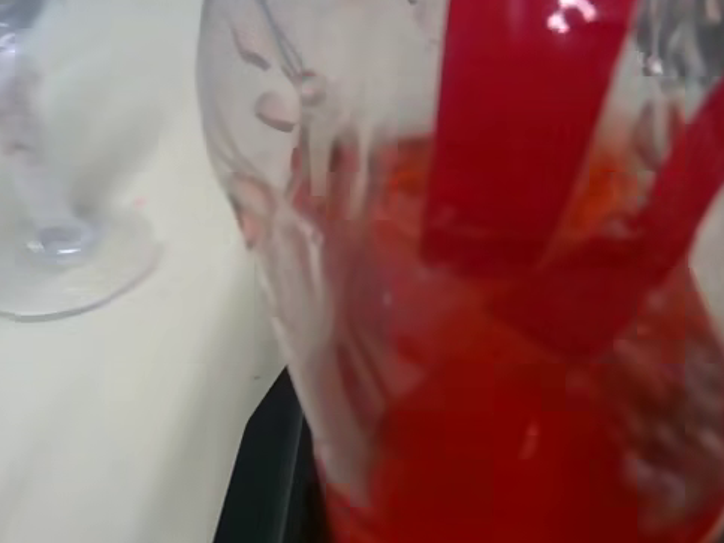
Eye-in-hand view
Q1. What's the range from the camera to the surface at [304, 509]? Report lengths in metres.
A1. It's roughly 0.062 metres from the lens.

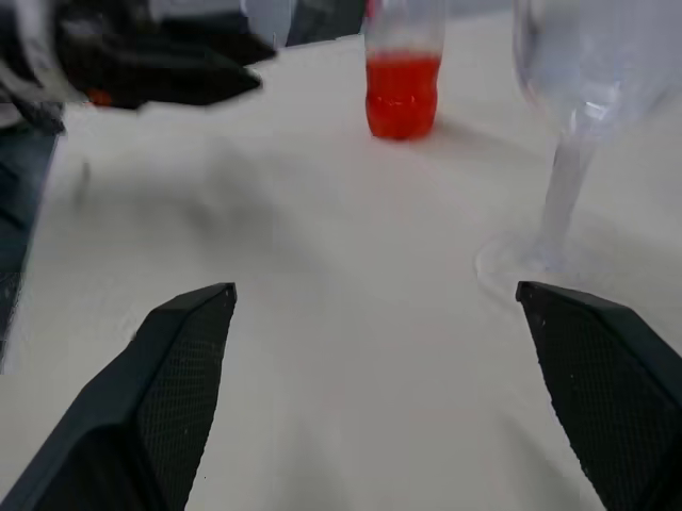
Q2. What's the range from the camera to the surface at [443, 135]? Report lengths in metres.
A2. It's roughly 0.370 metres from the lens.

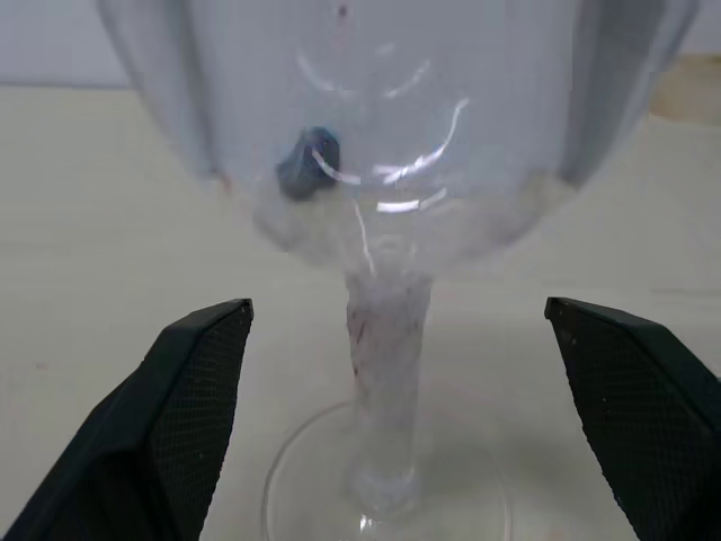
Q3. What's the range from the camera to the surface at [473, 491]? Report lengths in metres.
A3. It's roughly 0.141 metres from the lens.

